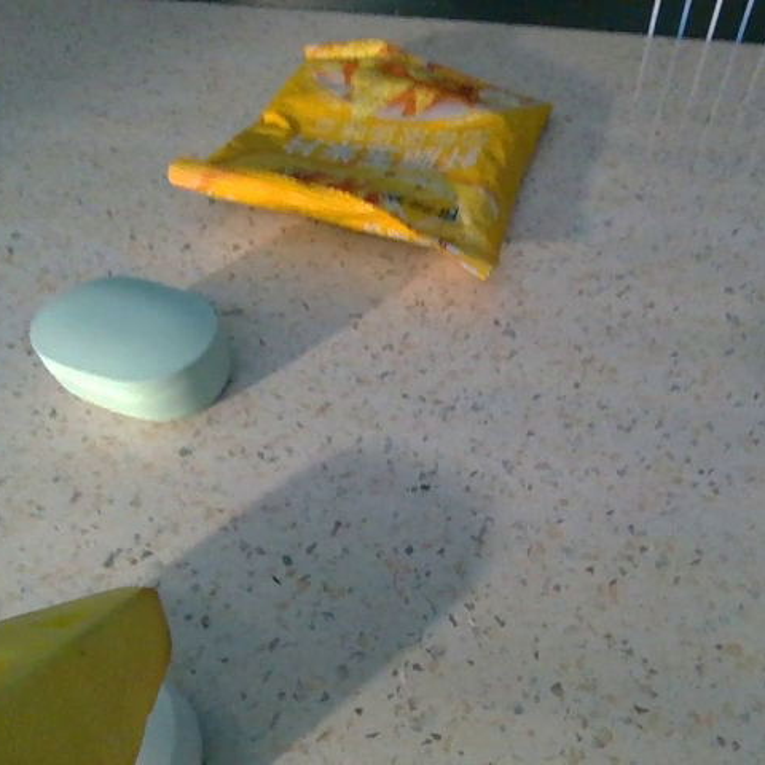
1. To line the hand up with the pale-green case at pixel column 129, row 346, how far left or right, and how far up or down in inches? Positive means right and down.
[-4.0, -0.1]
2. In camera terms, does the TCP go up or down to point at the yellow snack bag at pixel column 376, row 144?
up
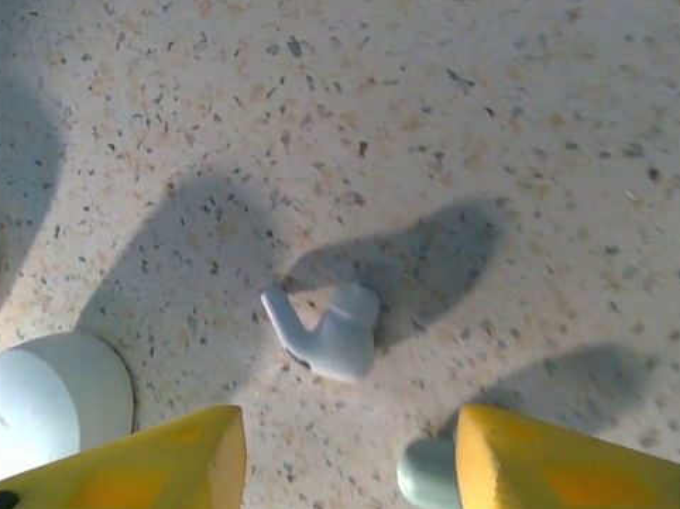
3. To line the hand up with the pale-green earbud at pixel column 428, row 478, how far left or right, and how far up or down in inches? Count right and down as positive.
[0.7, 1.5]
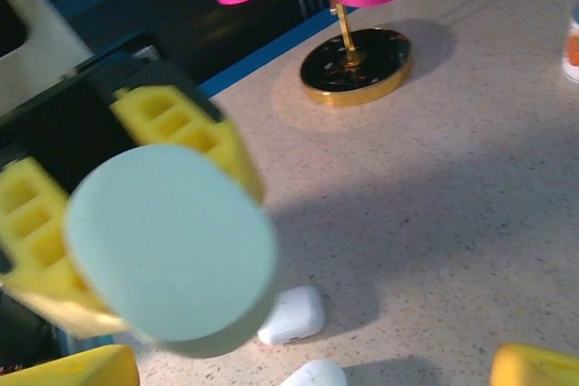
4. To line the hand up with the case at pixel column 172, row 245, how far left or right, and how far up or down in inches? Use signs: + is right and down.
[-1.3, -0.9]
